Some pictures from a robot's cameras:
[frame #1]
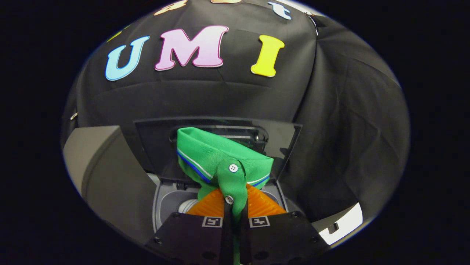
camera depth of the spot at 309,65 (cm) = 54.0
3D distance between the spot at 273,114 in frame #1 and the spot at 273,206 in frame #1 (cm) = 74.3
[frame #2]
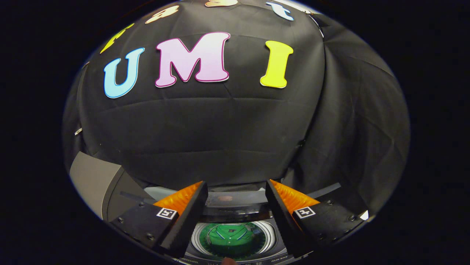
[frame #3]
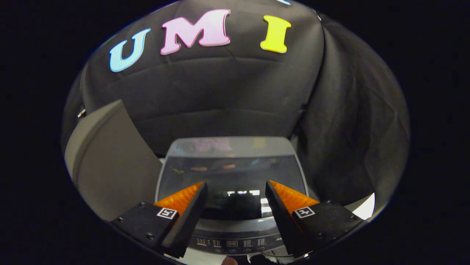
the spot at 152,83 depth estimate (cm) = 48.5
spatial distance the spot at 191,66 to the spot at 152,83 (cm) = 25.6
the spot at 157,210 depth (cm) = 6.2
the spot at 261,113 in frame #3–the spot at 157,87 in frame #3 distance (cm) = 67.5
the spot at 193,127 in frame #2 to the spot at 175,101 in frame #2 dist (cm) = 17.9
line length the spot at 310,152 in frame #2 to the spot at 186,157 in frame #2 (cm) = 83.5
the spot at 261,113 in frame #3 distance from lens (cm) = 76.3
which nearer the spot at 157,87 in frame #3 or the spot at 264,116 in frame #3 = spot at 157,87 in frame #3
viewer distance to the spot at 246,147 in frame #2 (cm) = 73.6
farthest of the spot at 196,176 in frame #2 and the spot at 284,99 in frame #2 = spot at 196,176 in frame #2
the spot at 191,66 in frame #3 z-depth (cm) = 47.2
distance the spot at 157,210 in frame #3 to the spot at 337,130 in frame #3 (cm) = 81.9
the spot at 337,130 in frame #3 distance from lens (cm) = 53.5
